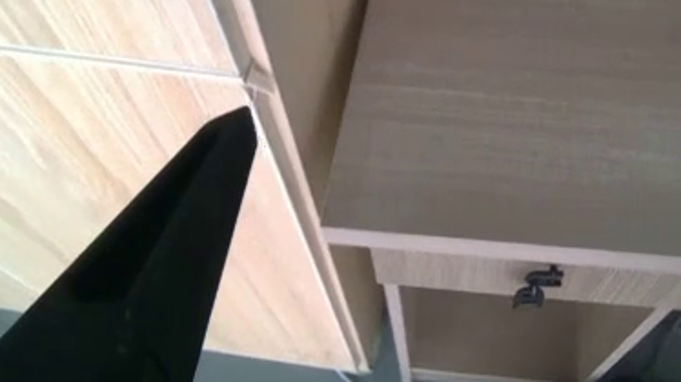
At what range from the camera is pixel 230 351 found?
1.04 m

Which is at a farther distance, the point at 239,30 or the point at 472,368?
the point at 472,368

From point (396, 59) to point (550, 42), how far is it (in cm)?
13.8

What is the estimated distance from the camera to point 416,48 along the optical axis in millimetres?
514

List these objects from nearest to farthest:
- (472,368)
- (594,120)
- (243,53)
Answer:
(243,53) → (594,120) → (472,368)

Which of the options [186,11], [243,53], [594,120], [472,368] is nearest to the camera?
[186,11]

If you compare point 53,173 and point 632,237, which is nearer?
point 632,237

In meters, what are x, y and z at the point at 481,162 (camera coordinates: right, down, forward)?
(0.109, -0.021, 0.449)

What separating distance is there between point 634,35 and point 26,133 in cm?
50.8

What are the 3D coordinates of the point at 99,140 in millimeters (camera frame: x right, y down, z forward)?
(-178, -38, 481)

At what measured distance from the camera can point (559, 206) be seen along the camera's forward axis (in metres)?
0.42

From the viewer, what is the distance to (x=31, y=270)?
2.772 feet

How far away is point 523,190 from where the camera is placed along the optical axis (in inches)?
17.07

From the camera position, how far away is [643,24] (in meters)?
0.50

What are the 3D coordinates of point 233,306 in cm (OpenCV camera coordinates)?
(-13.1, 14.8, 81.0)

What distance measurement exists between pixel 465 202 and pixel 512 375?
24.15 inches

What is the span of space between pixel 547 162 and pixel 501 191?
45 mm

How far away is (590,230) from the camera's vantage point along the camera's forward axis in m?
0.41

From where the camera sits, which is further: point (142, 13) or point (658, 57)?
point (658, 57)

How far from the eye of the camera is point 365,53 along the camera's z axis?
1.692ft

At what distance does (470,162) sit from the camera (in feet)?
1.48

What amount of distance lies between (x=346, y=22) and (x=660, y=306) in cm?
38.7

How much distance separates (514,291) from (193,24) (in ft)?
1.08
